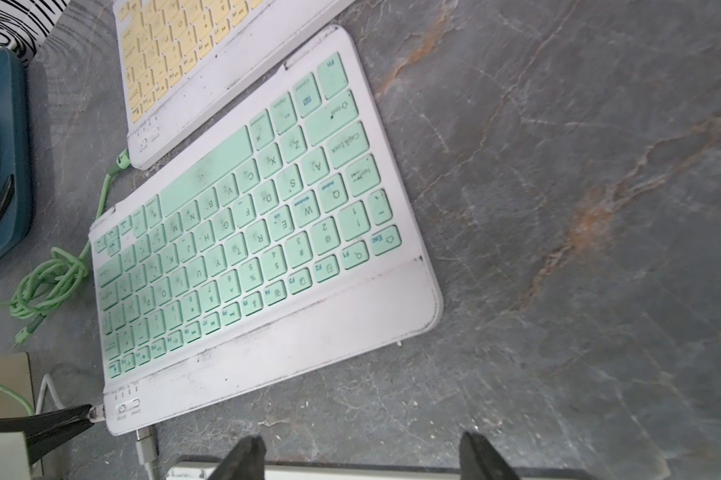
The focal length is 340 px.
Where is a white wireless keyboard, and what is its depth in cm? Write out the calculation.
Position in the image: (262, 265)
Edge pixels: (197, 138), (281, 380)
Size in the image = sqrt((281 - 197)^2 + (380 - 138)^2) = 256 px
Physical size: about 15.3 cm
Depth = focal length * physical size / size in the image = 340 * 15.3 / 256 = 20.3 cm
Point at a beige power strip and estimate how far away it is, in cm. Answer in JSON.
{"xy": [7, 369], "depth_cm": 33.8}
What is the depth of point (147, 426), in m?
0.24
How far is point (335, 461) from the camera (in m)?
0.17
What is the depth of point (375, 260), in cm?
15.6
